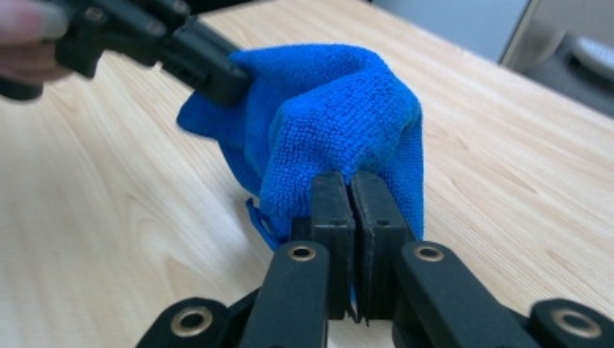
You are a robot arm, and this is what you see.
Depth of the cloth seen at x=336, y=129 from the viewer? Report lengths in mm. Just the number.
115

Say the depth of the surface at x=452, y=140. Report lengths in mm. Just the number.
346

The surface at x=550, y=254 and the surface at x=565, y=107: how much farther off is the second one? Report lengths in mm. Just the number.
139

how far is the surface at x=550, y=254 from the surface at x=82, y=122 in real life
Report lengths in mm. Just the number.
432

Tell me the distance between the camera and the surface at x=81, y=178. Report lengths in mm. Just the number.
290

